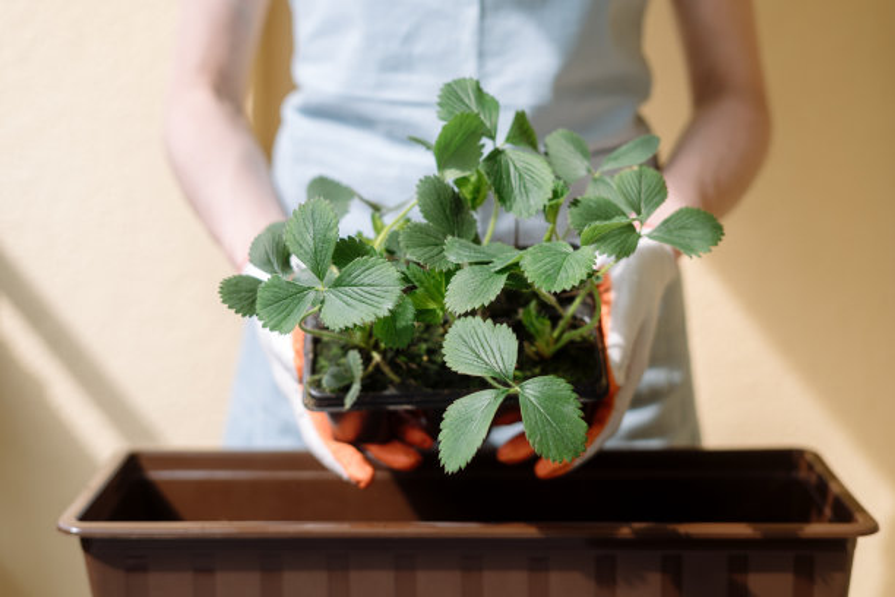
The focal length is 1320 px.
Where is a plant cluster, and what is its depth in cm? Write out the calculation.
Position in the image: (470, 268)
Edge pixels: (237, 312), (711, 215)
Span in pixels = √((711 - 237)² + (312 - 215)²) = 484 px
Actual span ≈ 30.4 cm
Distance from the camera = focal length · actual span / span in pixels = 1320 · 30.4 / 484 = 82.9 cm
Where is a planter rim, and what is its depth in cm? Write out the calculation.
Position in the image: (432, 526)
Edge pixels: (69, 508), (876, 526)
Span in pixels = √((876 - 69)² + (526 - 508)²) = 807 px
Actual span ≈ 49.3 cm
Distance from the camera = focal length · actual span / span in pixels = 1320 · 49.3 / 807 = 80.6 cm
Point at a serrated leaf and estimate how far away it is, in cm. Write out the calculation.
Position in the image: (467, 427)
Edge pixels: (443, 467), (490, 389)
Span in pixels = √((490 - 443)² + (467 - 389)²) = 91 px
Actual span ≈ 5.3 cm
Distance from the camera = focal length · actual span / span in pixels = 1320 · 5.3 / 91 = 76.9 cm
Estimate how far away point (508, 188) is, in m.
0.842
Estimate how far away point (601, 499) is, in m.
0.971
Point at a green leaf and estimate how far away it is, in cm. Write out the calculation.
Position in the image: (552, 419)
Edge pixels: (535, 378), (569, 460)
Span in pixels = √((569 - 535)² + (460 - 378)²) = 89 px
Actual span ≈ 5.1 cm
Distance from the camera = focal length · actual span / span in pixels = 1320 · 5.1 / 89 = 75.6 cm
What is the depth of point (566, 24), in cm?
125.4
